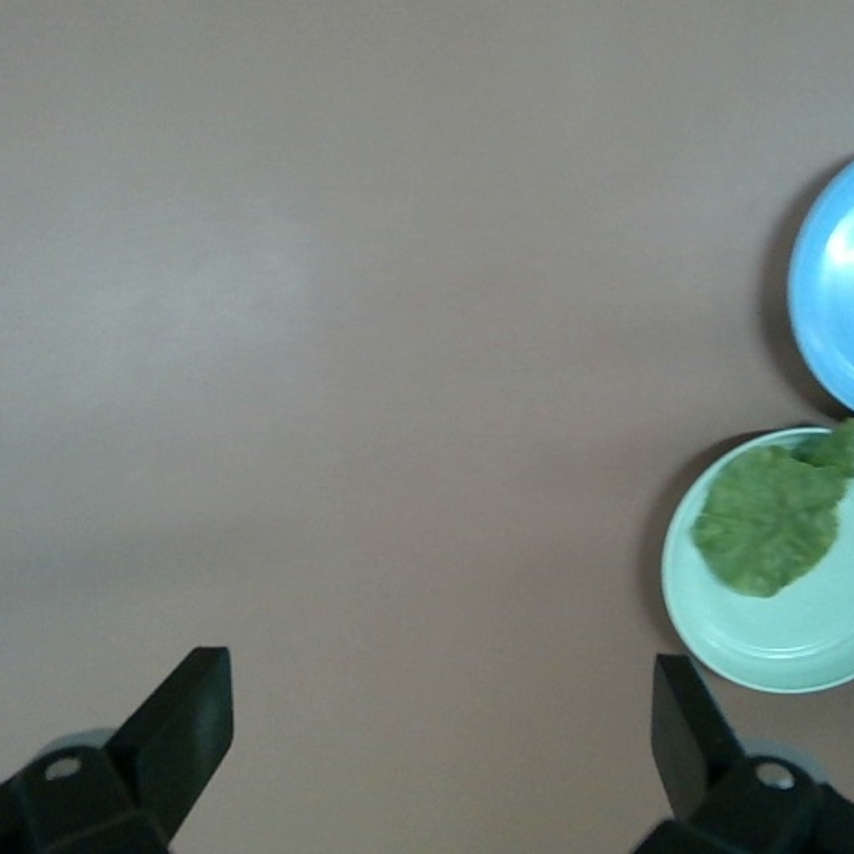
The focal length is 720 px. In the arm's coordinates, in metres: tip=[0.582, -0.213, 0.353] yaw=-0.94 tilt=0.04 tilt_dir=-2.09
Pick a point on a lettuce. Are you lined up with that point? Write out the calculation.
Lettuce: at (768, 522)
Spot straight below the gripper: (466, 443)
Gap right in the image ≈ 0.217 m
Gap up in the image ≈ -0.061 m
Image right, in the arm's axes = (cos(yaw), sin(yaw)) = (cos(-0.94), sin(-0.94)) = (0.590, -0.808)
Image up, in the arm's axes = (-sin(yaw), cos(yaw)) = (0.808, 0.590)
Move = gap right · image right + gap up · image up = 0.217 · (0.590, -0.808) + (-0.061) · (0.808, 0.590) = (0.079, -0.211) m
Target = tip + move = (0.582, -0.213) + (0.079, -0.211) = (0.661, -0.424) m
Length of the move = √(0.079² + (-0.211)²) = 0.225 m
Lined up (within 0.02 m)? 0.225 ≥ 0.02, so no
